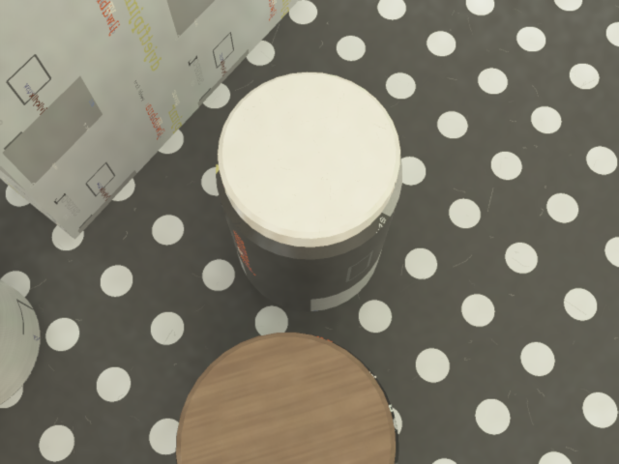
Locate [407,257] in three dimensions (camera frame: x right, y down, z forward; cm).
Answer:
(5.6, 1.5, 40.0)

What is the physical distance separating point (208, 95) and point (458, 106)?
6.03 inches

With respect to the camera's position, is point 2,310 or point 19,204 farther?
point 19,204

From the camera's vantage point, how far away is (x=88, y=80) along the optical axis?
1.051ft

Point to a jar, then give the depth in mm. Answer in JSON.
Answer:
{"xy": [309, 188], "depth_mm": 279}

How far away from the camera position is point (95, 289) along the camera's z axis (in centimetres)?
39.4

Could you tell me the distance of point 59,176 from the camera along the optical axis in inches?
13.74

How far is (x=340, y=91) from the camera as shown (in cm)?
29.3

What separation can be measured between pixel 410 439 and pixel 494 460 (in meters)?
0.044

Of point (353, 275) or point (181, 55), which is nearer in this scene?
point (353, 275)

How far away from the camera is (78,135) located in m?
0.341

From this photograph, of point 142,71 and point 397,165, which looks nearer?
point 397,165

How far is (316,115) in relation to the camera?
289 mm

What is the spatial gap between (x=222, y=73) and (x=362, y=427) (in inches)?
9.97

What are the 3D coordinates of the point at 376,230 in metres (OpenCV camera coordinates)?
(0.028, -0.001, 0.294)

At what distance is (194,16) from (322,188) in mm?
141

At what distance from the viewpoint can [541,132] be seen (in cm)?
42.5

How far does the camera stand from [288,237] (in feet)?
0.904
